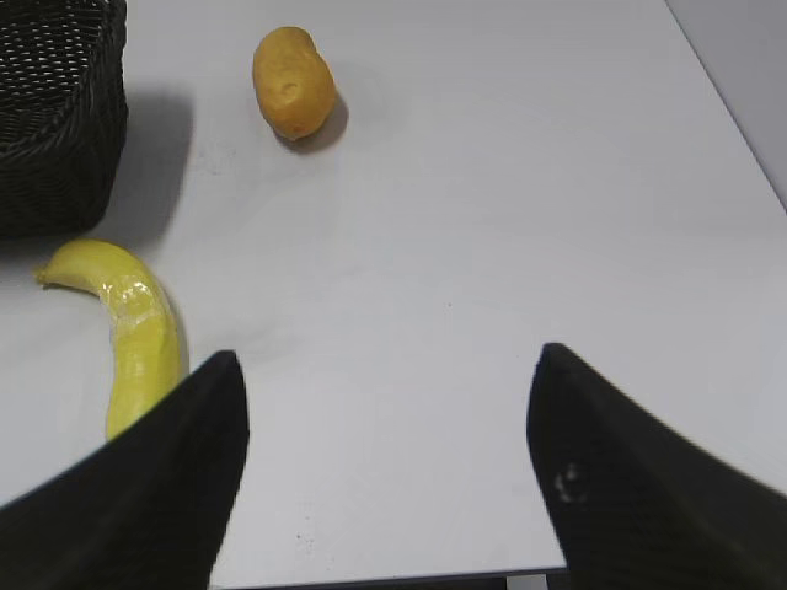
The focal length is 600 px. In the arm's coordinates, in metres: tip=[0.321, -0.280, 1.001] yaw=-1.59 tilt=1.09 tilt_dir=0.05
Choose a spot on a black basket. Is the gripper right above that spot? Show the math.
Black basket: at (64, 111)
Going straight down, the gripper lands: below the picture
Offset right in the picture ≈ -0.212 m
Offset up in the picture ≈ 0.262 m
Picture right, in the arm's axes = (cos(yaw), sin(yaw)) = (cos(-1.59), sin(-1.59)) = (-0.019, -1.000)
Picture up, in the arm's axes = (-sin(yaw), cos(yaw)) = (1.000, -0.019)
Move = offset right × picture right + offset up × picture up = -0.212 × (-0.019, -1.000) + 0.262 × (1.000, -0.019) = (0.266, 0.207) m
Target = tip + move = (0.321, -0.280) + (0.266, 0.207) = (0.587, -0.073) m
Length of the move = √(0.266² + 0.207²) = 0.337 m
Lined up (within 0.02 m)? 0.337 ≥ 0.02, so no
